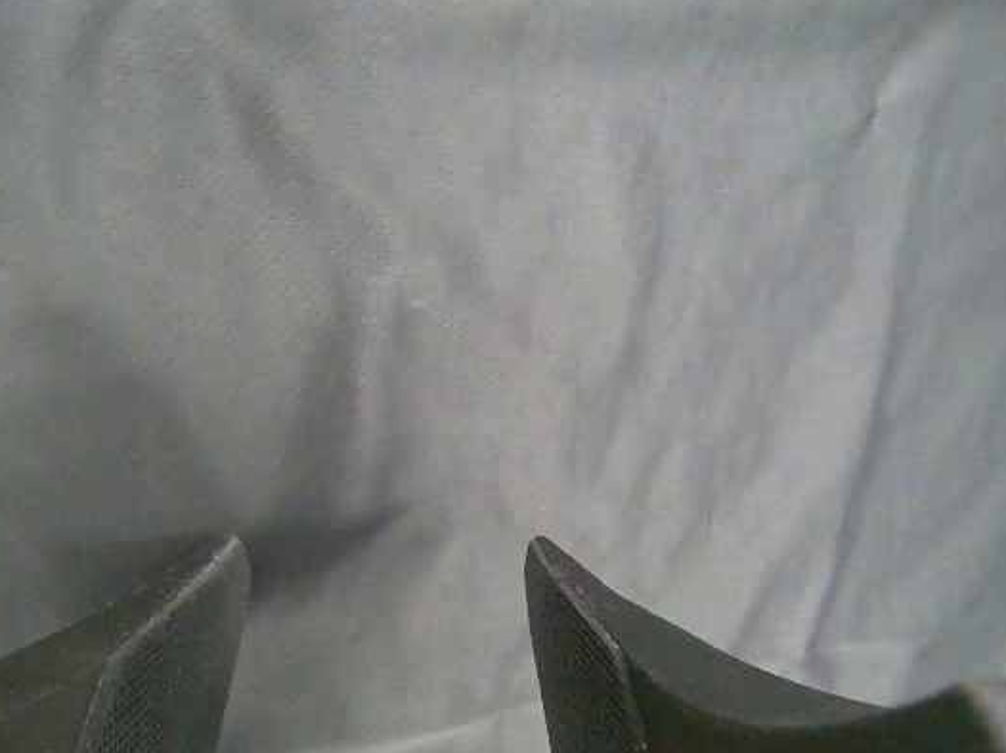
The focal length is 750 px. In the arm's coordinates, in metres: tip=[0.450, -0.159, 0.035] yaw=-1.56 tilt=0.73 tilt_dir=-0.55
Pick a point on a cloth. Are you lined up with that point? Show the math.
Cloth: pixel (396, 285)
Going straight down, the gripper lands at: (353, 528)
Gap right in the image ≈ 0.010 m
Gap up in the image ≈ 0.052 m
Image right, in the arm's axes = (cos(yaw), sin(yaw)) = (cos(-1.56), sin(-1.56)) = (0.011, -1.000)
Image up, in the arm's axes = (-sin(yaw), cos(yaw)) = (1.000, 0.011)
Move = gap right × image right + gap up × image up = 0.010 × (0.011, -1.000) + 0.052 × (1.000, 0.011) = (0.052, -0.009) m
Goal = tip + move = (0.450, -0.159) + (0.052, -0.009) = (0.502, -0.168) m
Length of the move = √(0.052² + (-0.009)²) = 0.053 m
Lined up (within 0.02 m)? 0.053 ≥ 0.02, so no
